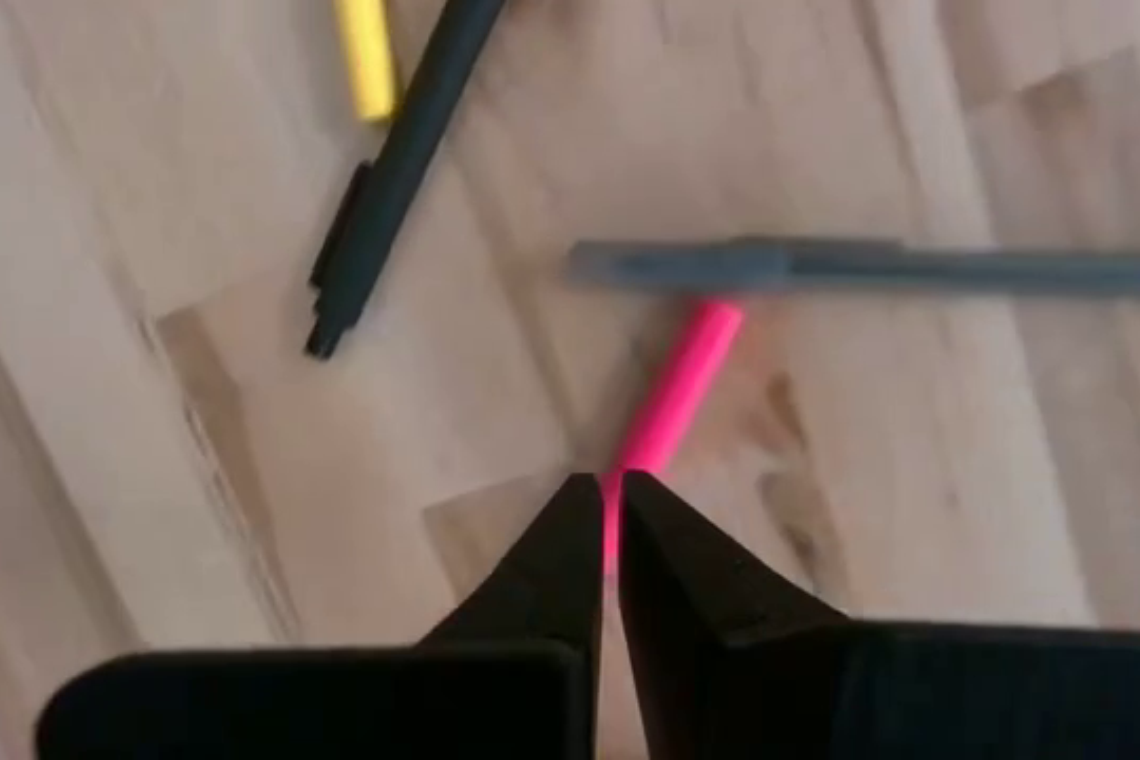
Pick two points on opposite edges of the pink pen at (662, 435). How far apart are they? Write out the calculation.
Real span ≈ 1.1 cm
Endpoints: (634, 421), (679, 444)
Span in pixels = √((679 - 634)² + (444 - 421)²) = 51 px
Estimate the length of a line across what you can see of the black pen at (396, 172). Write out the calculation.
Real span ≈ 1.0 cm
Endpoints: (373, 162), (419, 183)
Span in pixels = √((419 - 373)² + (183 - 162)²) = 51 px
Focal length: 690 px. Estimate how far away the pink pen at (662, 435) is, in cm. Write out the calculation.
Distance from the camera = focal length × real span / span in pixels = 690 × 1.1 / 51 = 14.9 cm
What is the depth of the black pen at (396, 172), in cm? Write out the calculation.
Distance from the camera = focal length × real span / span in pixels = 690 × 1.0 / 51 = 13.5 cm
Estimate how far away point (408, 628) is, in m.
0.167
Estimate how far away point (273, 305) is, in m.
0.155
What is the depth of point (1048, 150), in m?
0.126
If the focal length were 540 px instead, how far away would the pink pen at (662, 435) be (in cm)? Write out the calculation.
Distance from the camera = focal length × real span / span in pixels = 540 × 1.1 / 51 = 11.6 cm
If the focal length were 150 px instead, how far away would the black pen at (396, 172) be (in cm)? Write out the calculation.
Distance from the camera = focal length × real span / span in pixels = 150 × 1.0 / 51 = 2.9 cm
